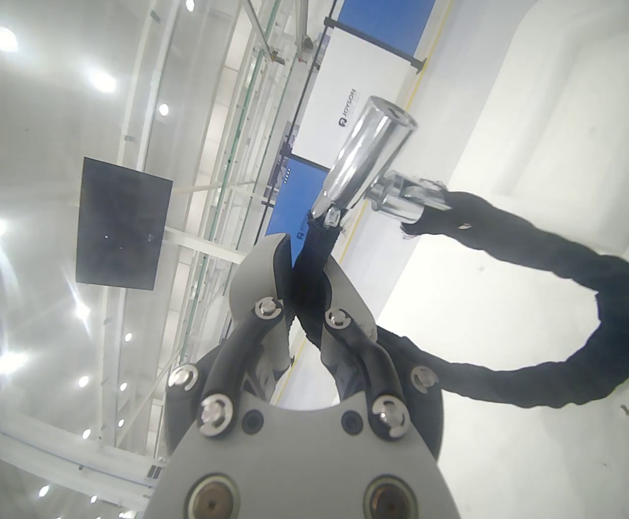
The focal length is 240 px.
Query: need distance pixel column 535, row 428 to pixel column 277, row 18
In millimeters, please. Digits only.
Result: 6579
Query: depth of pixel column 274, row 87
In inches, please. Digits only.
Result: 197
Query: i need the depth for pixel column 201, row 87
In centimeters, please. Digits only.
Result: 407
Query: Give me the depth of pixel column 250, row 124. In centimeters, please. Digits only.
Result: 484
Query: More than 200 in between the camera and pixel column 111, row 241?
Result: No
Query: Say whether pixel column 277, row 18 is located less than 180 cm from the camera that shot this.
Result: No
